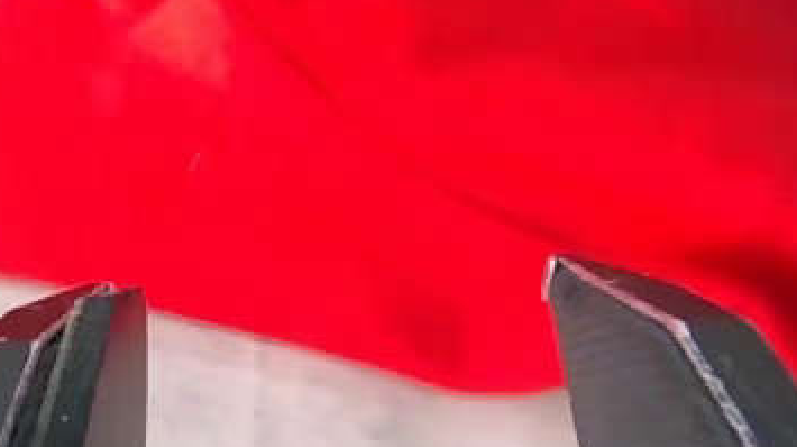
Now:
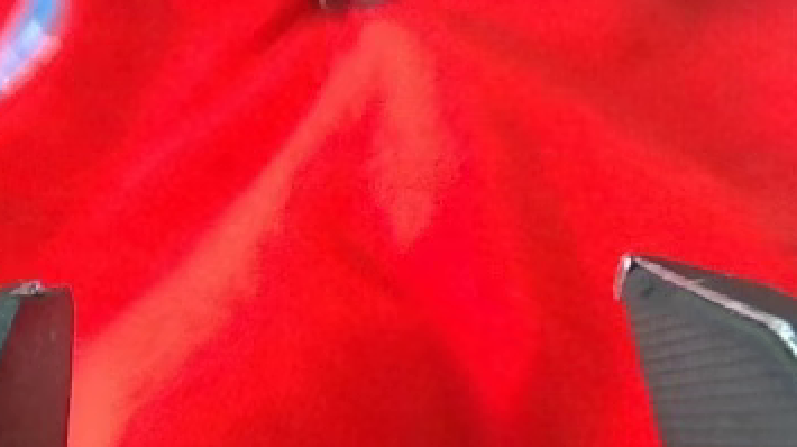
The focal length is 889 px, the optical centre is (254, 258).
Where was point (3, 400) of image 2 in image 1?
on the gripper
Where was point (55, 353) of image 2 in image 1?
on the gripper
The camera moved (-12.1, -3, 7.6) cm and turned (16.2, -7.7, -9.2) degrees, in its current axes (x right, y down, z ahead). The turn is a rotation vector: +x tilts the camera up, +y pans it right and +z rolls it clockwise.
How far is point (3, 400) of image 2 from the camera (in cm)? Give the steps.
In image 1: it moves with the camera, so can't triangulate
Estimated depth ≈ 7.2 cm
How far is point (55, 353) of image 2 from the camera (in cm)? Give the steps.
In image 1: it moves with the camera, so can't triangulate
Estimated depth ≈ 9.1 cm
